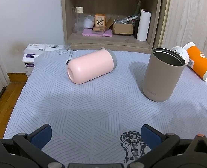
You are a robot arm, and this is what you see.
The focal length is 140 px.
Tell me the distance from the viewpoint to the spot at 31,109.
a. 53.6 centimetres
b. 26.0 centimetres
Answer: b.
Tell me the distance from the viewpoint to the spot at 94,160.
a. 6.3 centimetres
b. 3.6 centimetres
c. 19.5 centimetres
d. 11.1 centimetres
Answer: c.
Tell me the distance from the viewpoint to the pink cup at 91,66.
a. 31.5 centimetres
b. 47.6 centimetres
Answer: a.
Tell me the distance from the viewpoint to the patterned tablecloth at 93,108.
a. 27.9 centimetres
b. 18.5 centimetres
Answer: a.
